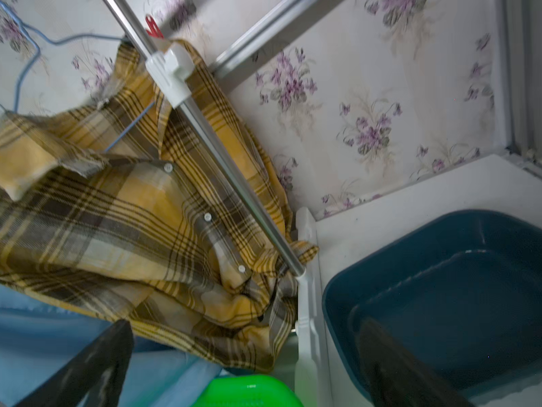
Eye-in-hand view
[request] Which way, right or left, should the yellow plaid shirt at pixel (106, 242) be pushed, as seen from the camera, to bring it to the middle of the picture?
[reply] right
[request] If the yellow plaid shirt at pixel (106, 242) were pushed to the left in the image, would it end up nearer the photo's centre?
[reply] no
